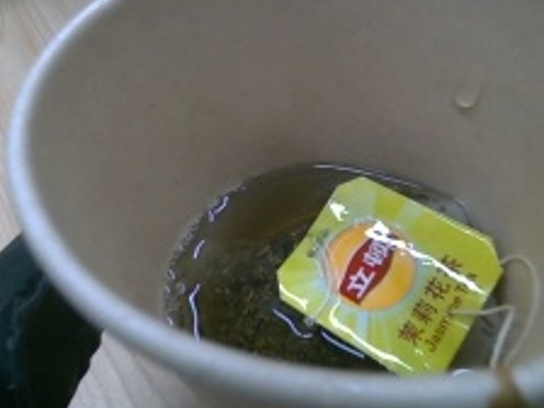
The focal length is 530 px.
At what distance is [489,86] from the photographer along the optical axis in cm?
7.3

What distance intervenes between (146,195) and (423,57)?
4.5 centimetres

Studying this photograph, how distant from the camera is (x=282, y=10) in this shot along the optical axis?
0.076 metres

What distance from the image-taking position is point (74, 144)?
0.061 m

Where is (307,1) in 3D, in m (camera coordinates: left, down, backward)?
(-0.005, -0.029, -0.075)

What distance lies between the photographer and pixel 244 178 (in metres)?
0.091

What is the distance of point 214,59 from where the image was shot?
0.077 metres

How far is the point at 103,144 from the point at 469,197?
2.23 inches

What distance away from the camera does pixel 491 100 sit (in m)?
0.073

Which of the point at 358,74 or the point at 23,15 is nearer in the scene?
the point at 358,74

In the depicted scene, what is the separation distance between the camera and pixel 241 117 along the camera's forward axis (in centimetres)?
8.5

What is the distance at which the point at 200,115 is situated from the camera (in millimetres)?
80

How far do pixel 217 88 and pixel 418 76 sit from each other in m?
0.030

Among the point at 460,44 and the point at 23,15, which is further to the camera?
the point at 23,15

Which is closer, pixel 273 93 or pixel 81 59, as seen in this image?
pixel 81 59

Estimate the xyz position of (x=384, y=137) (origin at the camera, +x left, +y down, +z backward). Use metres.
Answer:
(-0.019, -0.011, -0.089)

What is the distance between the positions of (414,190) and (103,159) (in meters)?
0.052
